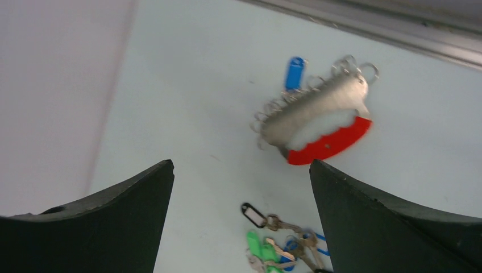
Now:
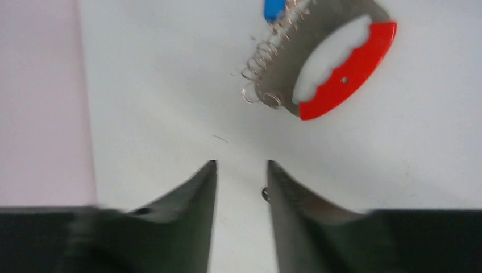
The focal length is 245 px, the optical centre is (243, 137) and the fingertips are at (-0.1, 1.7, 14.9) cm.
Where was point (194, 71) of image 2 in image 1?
[214, 109]
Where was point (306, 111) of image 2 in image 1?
[293, 158]
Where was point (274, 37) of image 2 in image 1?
[282, 102]
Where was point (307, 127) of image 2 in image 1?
[293, 169]
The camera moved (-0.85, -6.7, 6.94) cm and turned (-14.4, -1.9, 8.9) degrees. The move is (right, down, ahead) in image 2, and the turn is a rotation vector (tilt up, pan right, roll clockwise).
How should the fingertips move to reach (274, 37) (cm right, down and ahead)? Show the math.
Match in image 1: (282, 102)
Lens distortion: small
With the camera's turn undone = (282, 102) rotated by (14.4, 1.9, -8.9) degrees = (282, 28)
Parallax in y = 28 - 37 = -9 px, too small to triangulate
Depth ≈ 24.9 cm
Right of the camera = (x - centre x) × depth / focal length = (274 - 243) × 24.9 / 245 = 3.2 cm
Down from the camera = (y - centre y) × depth / focal length = (37 - 137) × 24.9 / 245 = -10.2 cm
Offset = (right, down, depth) - fingertips = (3.2, -10.2, 24.9) - (-0.1, 1.7, 14.9) = (3.3, -11.9, 10.0) cm
Between the fingers? no
